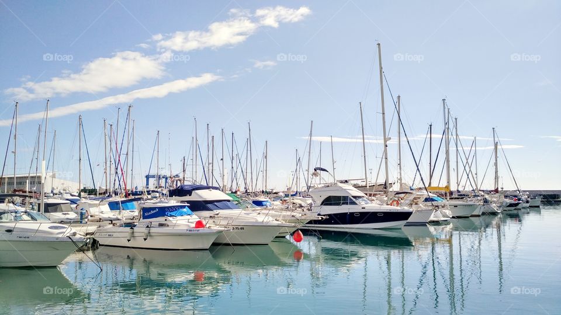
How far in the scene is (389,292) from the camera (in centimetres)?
1355

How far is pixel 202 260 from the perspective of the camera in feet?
61.4

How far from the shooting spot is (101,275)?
1580 cm

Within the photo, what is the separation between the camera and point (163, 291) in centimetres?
1348

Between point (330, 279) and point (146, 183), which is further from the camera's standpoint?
point (146, 183)

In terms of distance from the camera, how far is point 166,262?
18031 mm

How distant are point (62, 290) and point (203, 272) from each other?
15.9 ft

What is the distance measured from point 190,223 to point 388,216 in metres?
13.8

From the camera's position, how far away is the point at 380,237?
89.6 ft

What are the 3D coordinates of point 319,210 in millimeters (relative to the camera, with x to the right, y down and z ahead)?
(2799, 3752, 30000)

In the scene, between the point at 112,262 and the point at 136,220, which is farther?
the point at 136,220

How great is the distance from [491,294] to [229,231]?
13427mm

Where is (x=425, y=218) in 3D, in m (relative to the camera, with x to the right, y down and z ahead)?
(11.34, 4.77, 33.03)

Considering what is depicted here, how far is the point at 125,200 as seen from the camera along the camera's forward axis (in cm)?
3052

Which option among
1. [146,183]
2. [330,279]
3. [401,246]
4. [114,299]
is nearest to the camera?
[114,299]

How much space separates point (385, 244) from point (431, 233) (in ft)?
24.1

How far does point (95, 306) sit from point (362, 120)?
115 feet

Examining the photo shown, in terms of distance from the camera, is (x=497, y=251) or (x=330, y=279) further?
(x=497, y=251)

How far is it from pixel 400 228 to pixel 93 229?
19574 millimetres

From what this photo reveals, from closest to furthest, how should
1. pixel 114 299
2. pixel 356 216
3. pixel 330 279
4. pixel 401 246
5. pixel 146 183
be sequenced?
pixel 114 299 < pixel 330 279 < pixel 401 246 < pixel 356 216 < pixel 146 183

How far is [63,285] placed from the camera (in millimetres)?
14195

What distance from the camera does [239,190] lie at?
62.0 metres

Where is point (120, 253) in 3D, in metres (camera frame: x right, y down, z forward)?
(-7.77, 4.65, 20.47)
